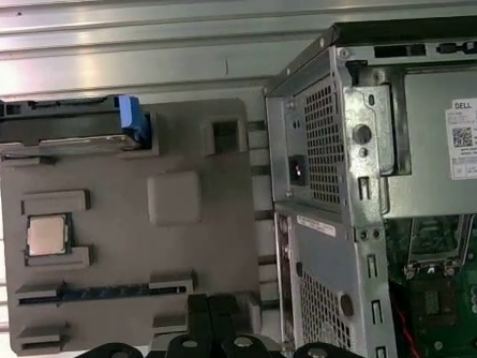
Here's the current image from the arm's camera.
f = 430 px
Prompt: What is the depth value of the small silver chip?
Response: The small silver chip sits about 35.7 centimeters away.

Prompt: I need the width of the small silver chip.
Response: The small silver chip: about 3.4 centimeters.

